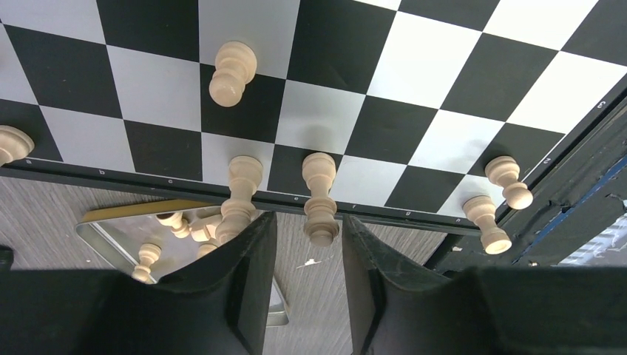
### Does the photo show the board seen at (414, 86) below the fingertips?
No.

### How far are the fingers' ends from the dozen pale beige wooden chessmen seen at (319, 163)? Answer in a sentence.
The gap between the jaw tips and the dozen pale beige wooden chessmen seen at (319, 163) is about 2.9 cm.

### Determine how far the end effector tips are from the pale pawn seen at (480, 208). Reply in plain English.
Distance from the fingertips to the pale pawn seen at (480, 208): 10.7 cm.

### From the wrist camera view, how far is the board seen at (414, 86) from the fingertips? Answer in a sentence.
The board seen at (414, 86) sits 7.6 cm from the gripper's fingertips.

